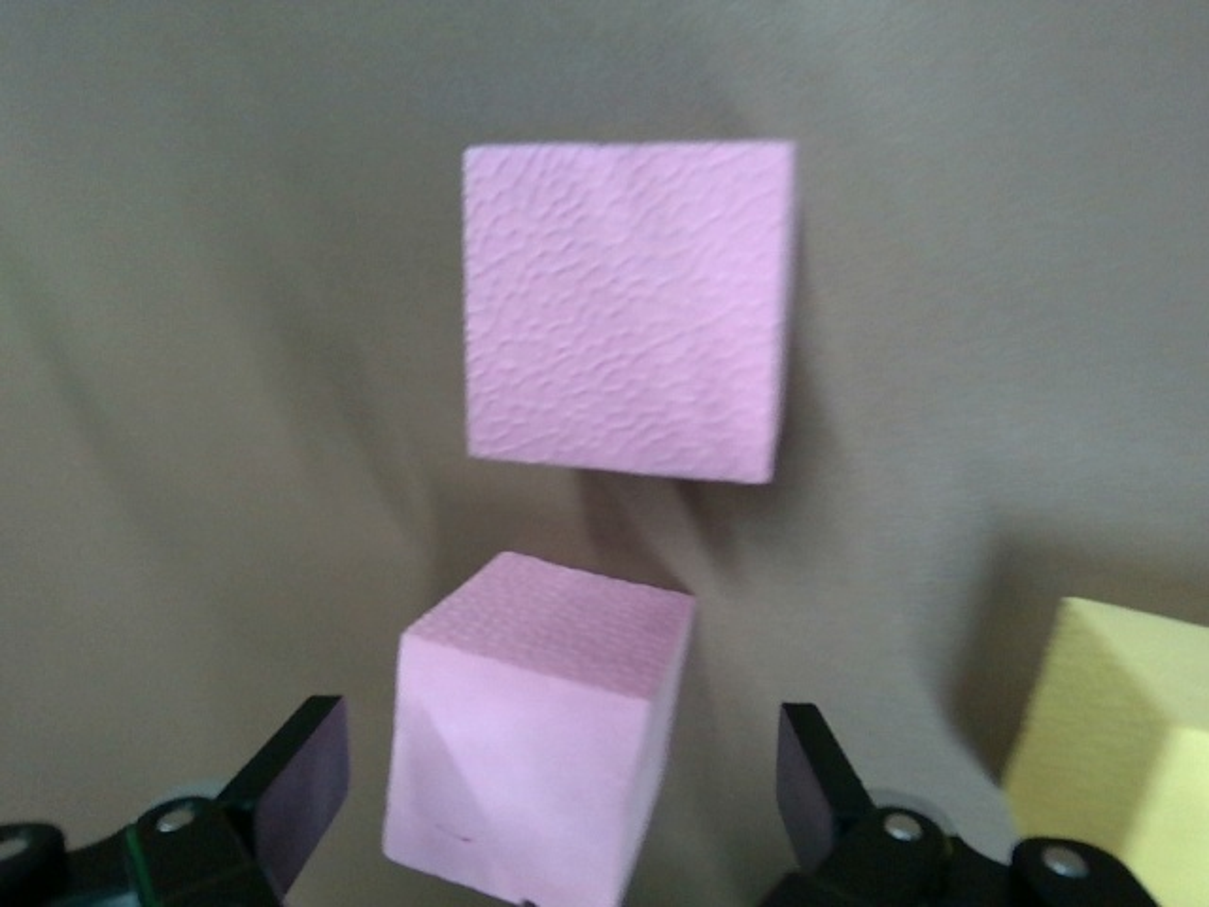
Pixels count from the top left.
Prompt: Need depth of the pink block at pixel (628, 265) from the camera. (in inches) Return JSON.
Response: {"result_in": 5.2}

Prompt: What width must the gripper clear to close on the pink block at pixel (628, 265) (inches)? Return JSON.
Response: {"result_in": 2.4}

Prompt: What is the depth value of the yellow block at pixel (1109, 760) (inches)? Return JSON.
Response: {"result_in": 5.8}

